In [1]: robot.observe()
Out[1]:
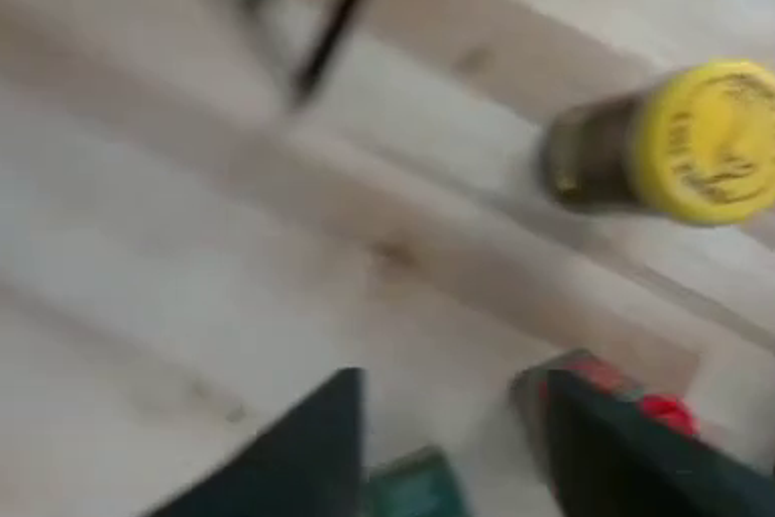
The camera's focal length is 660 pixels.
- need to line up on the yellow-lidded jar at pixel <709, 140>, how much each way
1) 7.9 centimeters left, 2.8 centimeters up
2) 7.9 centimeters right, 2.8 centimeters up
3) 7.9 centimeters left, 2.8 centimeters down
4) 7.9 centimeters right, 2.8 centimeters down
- 2) 7.9 centimeters right, 2.8 centimeters up
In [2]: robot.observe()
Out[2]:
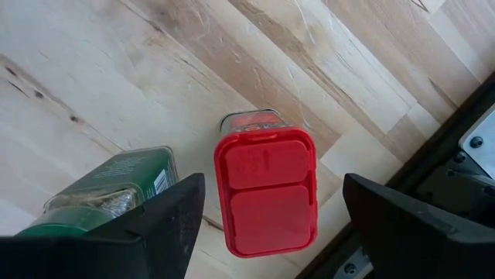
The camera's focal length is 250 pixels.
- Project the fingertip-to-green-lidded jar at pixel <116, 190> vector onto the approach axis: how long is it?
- 0.5 centimeters
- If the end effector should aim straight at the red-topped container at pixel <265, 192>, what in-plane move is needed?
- 0.4 centimeters left, 0.8 centimeters down
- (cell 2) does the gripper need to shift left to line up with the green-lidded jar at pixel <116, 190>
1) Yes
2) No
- 1) Yes
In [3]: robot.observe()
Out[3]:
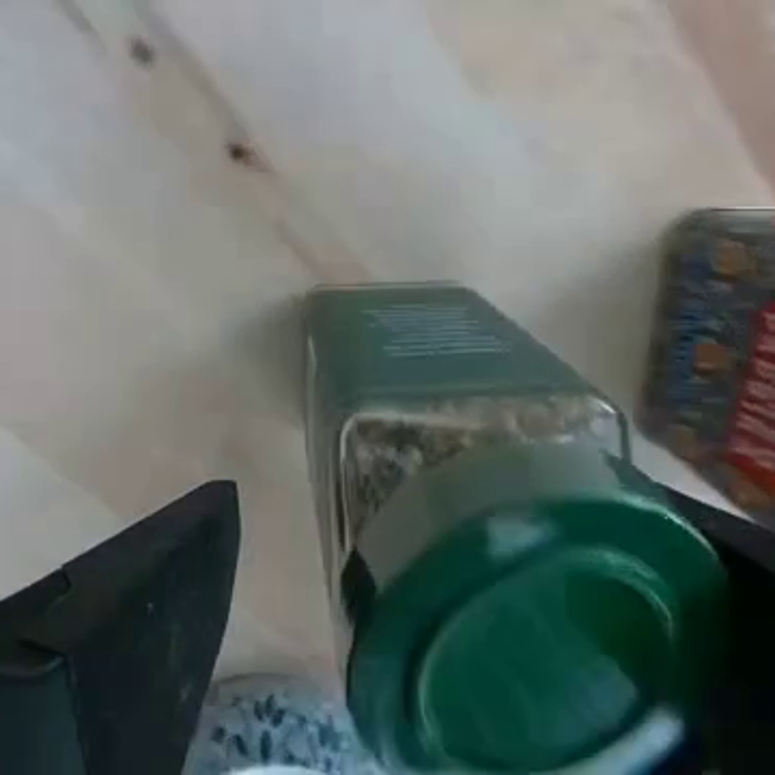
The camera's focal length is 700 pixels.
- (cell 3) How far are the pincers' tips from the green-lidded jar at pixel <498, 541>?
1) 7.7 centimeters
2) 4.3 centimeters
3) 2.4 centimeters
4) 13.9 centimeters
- 2) 4.3 centimeters
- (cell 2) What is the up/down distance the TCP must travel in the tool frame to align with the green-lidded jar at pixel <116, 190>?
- 0.7 centimeters down
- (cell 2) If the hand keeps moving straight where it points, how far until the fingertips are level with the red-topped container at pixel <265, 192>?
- 0.6 centimeters
